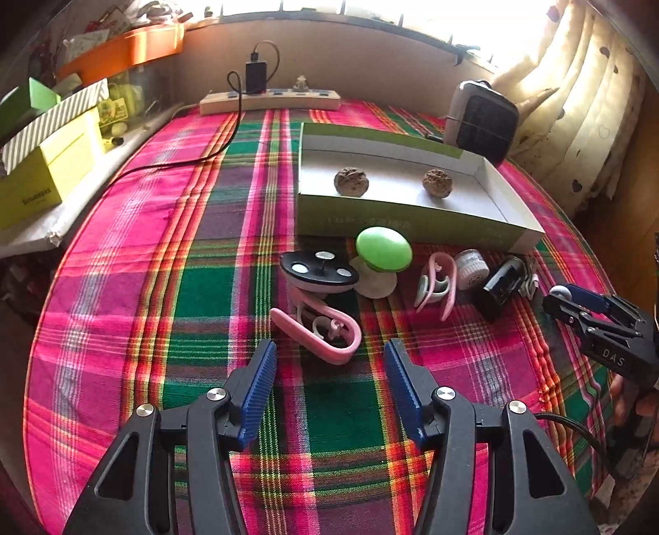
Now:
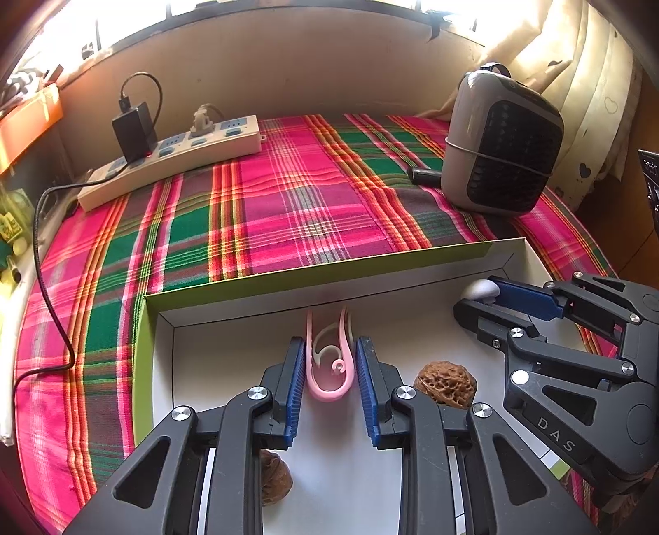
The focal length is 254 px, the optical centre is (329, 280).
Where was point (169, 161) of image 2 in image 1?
[281, 99]
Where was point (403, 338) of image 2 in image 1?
[416, 175]
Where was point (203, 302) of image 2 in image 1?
[329, 135]
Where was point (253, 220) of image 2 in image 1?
hidden
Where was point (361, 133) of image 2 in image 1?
[398, 116]
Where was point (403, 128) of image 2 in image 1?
[425, 120]
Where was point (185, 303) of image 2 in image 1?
[320, 132]
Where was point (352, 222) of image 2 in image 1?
hidden
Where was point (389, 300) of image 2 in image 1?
[410, 164]
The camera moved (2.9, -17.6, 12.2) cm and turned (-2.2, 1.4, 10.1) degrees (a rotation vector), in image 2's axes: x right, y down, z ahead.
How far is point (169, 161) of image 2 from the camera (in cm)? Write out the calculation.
Same point in image 1: (281, 99)
Lens distortion: too large to triangulate
Estimated depth ≈ 21.7 cm
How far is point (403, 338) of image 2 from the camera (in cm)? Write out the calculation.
Same point in image 1: (416, 175)
Lens distortion: too large to triangulate
Estimated depth ≈ 13.4 cm
